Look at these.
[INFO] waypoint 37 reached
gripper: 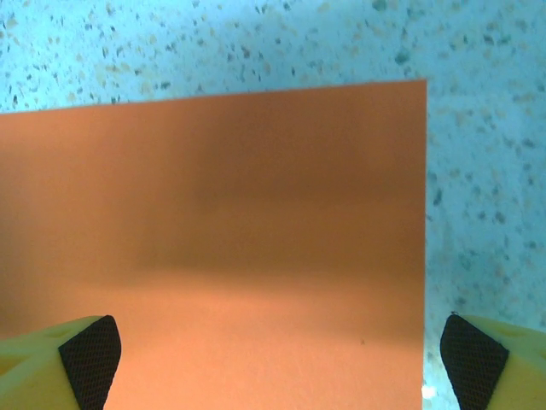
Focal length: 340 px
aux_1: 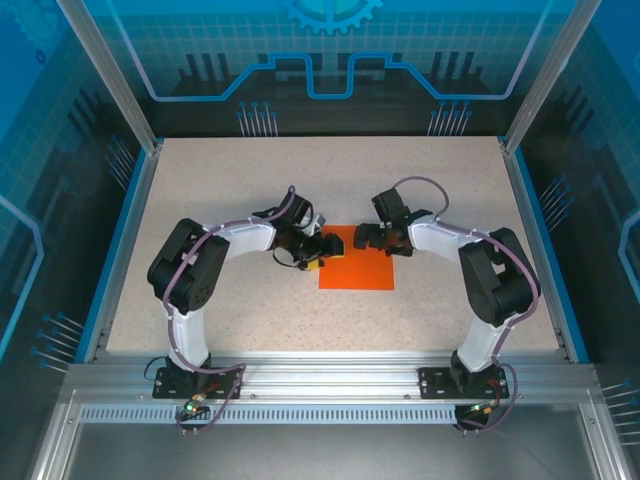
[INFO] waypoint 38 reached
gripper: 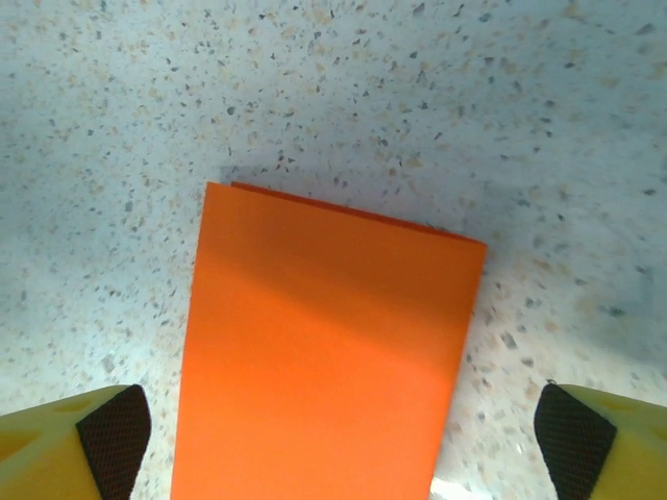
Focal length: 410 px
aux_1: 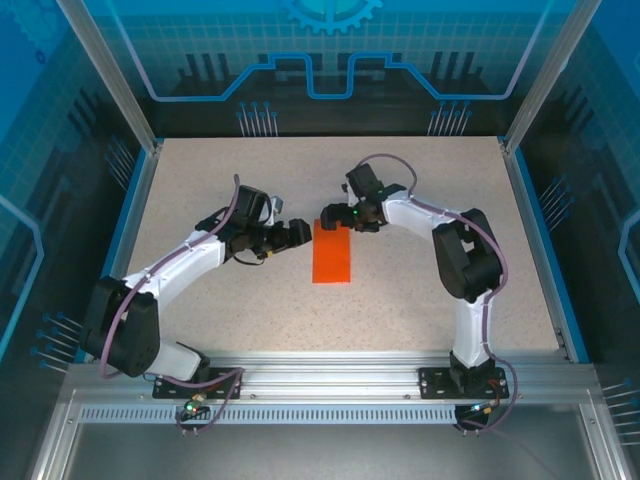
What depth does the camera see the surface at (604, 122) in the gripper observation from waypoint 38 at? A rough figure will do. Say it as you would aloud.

Eleven centimetres

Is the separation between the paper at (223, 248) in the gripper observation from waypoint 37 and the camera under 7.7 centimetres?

No

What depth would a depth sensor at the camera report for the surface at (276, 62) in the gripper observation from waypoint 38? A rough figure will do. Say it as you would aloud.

Fourteen centimetres

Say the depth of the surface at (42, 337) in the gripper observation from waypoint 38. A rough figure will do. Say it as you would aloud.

Twenty centimetres

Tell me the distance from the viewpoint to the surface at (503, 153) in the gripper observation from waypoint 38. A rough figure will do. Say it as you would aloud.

Twelve centimetres

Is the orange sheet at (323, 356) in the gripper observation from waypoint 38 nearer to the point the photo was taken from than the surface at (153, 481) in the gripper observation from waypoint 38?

Yes

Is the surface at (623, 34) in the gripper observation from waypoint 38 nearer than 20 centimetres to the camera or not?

Yes

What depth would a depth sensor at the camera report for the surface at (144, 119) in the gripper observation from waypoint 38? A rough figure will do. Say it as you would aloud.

Sixteen centimetres

